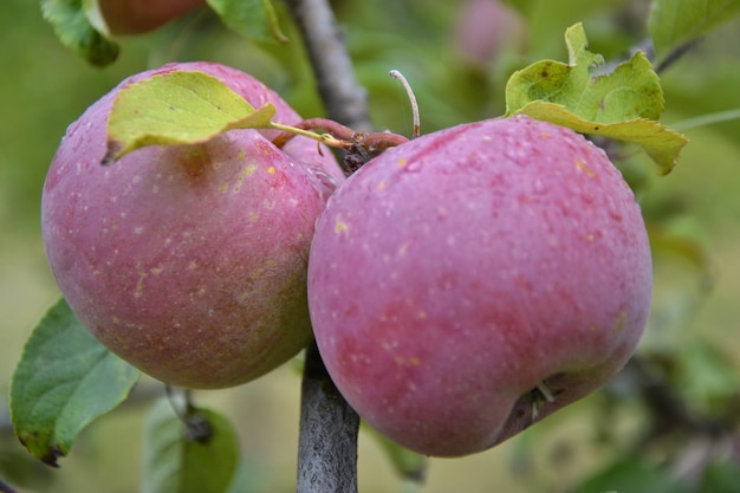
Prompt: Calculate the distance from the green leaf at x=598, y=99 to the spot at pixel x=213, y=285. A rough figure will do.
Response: 0.10 meters or so.

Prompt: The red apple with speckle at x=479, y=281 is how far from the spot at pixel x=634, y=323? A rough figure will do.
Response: I get 0.04 meters.

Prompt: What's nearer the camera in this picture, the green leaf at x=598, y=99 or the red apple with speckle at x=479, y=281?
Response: The red apple with speckle is nearer the lens.

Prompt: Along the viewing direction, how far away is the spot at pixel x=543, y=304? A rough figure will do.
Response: Approximately 0.27 meters.

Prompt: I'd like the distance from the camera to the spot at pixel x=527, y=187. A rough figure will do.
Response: Close to 0.28 meters.

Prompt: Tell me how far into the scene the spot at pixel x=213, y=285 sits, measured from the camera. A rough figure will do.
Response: The depth is 0.30 meters.

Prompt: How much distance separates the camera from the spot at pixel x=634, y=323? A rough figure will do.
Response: Roughly 0.29 meters.

